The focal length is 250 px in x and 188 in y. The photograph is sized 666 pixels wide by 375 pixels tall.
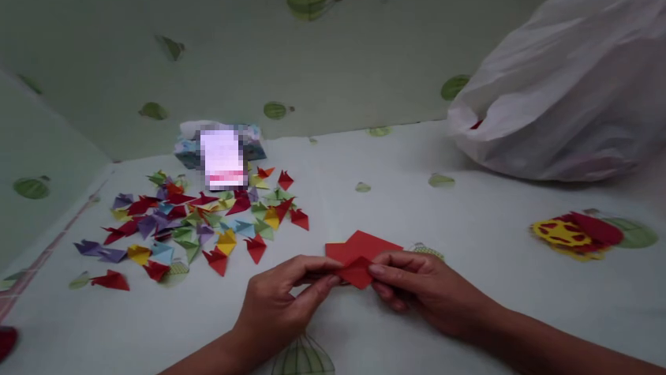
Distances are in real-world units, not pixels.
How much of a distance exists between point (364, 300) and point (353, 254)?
75 millimetres

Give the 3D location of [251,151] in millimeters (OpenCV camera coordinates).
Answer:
(-170, -98, 519)

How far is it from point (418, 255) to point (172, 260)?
13.30 inches

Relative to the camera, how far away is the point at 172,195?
0.443 metres

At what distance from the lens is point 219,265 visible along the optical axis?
0.313m

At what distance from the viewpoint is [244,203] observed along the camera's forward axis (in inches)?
16.40

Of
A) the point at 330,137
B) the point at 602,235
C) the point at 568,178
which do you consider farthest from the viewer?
the point at 330,137

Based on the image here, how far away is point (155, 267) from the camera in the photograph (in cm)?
30.4

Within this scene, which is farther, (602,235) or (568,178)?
(568,178)

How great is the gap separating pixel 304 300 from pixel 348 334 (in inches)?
3.70

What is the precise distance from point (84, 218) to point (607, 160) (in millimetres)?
852

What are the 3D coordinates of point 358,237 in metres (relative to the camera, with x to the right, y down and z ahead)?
(0.036, 0.095, 0.344)

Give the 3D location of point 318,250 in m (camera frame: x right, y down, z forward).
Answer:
(-0.020, 0.115, 0.329)

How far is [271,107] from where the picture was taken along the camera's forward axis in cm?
54.8

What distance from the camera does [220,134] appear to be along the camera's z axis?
0.625 m

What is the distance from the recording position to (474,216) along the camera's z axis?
375 millimetres

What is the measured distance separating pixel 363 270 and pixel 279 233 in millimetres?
166

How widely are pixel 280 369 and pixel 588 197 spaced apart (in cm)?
52.1

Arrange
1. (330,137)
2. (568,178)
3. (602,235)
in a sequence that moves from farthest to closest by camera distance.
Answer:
(330,137) → (568,178) → (602,235)

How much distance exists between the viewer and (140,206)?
41.6 cm

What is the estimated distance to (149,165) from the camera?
569mm

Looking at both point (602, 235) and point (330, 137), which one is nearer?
point (602, 235)
